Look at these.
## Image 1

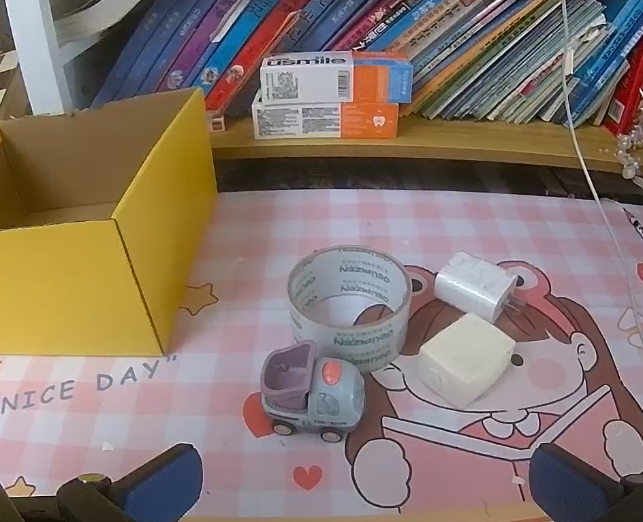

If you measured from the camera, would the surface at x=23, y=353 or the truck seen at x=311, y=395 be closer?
The truck seen at x=311, y=395

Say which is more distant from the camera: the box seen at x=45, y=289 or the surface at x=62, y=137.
The surface at x=62, y=137

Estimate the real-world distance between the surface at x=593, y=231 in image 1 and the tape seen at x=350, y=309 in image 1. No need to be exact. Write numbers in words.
Twenty-six centimetres

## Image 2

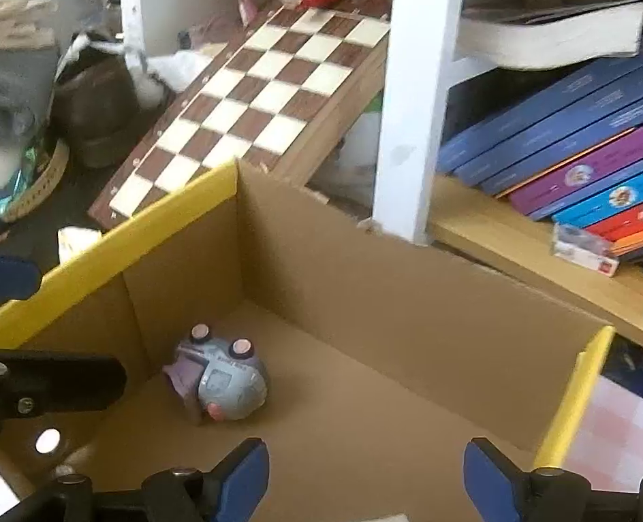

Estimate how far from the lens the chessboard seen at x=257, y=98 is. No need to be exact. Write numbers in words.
Forty centimetres

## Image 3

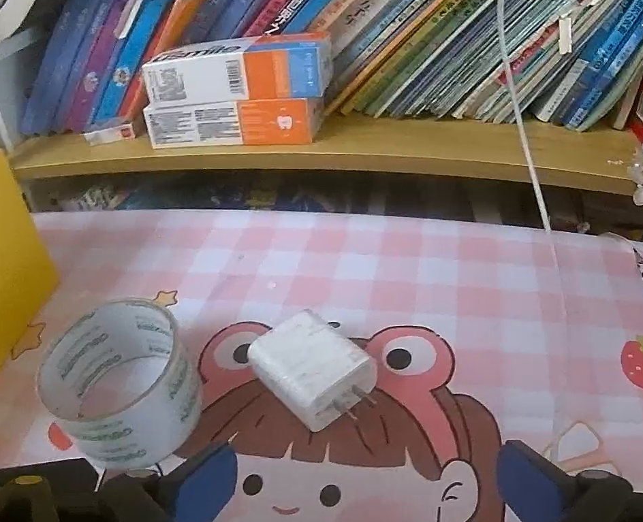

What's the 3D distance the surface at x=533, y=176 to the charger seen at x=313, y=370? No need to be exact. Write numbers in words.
Fifteen centimetres

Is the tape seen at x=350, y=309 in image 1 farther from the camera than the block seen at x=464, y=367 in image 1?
Yes

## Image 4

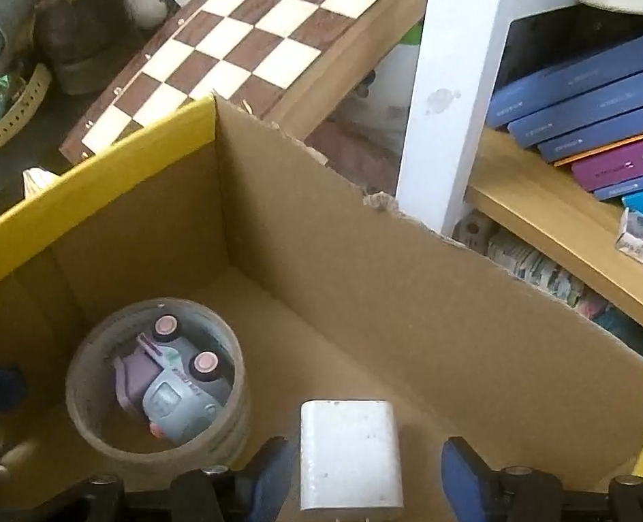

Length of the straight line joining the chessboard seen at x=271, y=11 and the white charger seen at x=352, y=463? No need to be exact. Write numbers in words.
Twenty-seven centimetres

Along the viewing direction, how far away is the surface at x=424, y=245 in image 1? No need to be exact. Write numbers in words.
Forty-three centimetres

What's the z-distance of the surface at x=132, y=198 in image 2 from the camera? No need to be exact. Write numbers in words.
Thirty-nine centimetres

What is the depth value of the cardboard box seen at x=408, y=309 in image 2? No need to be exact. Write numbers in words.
Twenty-eight centimetres

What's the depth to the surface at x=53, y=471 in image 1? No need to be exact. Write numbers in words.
Twenty-seven centimetres

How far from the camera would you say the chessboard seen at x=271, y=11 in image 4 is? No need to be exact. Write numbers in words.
Thirty centimetres

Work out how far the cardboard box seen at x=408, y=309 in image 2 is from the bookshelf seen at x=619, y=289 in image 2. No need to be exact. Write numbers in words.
Nineteen centimetres

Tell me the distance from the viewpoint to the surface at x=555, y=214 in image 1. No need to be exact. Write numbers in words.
Forty-seven centimetres

